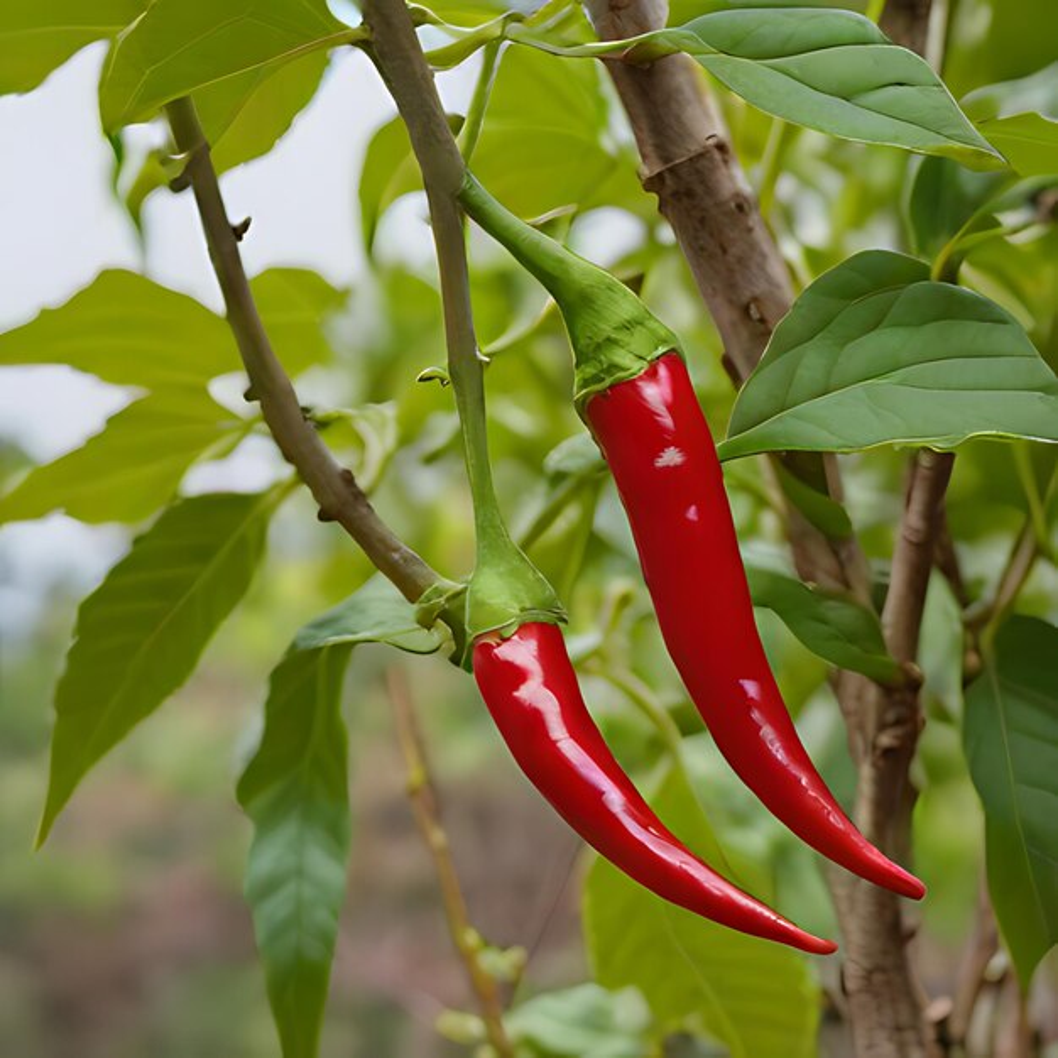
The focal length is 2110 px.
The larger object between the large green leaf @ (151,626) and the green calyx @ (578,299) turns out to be the large green leaf.
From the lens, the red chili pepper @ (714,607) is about 305 millimetres away.
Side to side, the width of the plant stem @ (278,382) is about 6 millimetres.
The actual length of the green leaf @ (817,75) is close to 72 millimetres.
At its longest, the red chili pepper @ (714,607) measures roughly 83 millimetres.
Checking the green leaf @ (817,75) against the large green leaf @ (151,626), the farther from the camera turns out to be the large green leaf.
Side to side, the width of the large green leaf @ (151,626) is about 23 millimetres.
